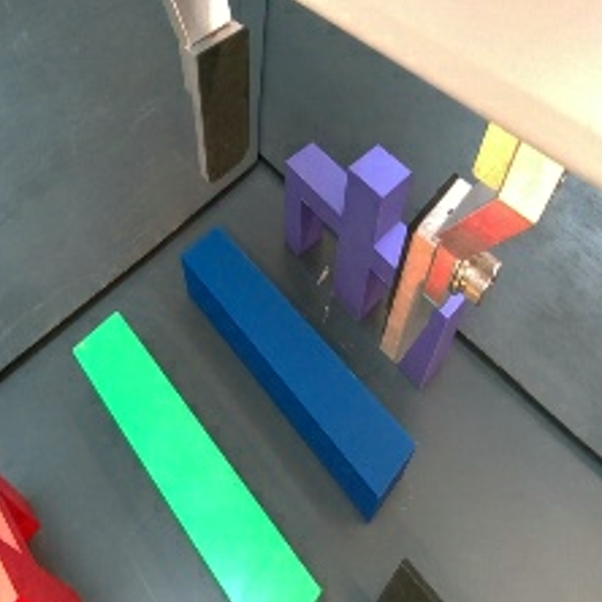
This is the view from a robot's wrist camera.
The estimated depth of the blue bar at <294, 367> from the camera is two hundred eighty-five millimetres.
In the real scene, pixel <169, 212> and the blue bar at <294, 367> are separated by one hundred seventy-four millimetres, point to point.
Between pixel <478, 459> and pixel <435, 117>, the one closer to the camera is pixel <478, 459>.
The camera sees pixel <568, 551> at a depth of two hundred seventy-three millimetres.
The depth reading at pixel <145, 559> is two hundred fifty-seven millimetres.
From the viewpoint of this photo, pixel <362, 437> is two hundred sixty-three millimetres away.
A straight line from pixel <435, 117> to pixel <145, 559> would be three hundred twenty-six millimetres long.
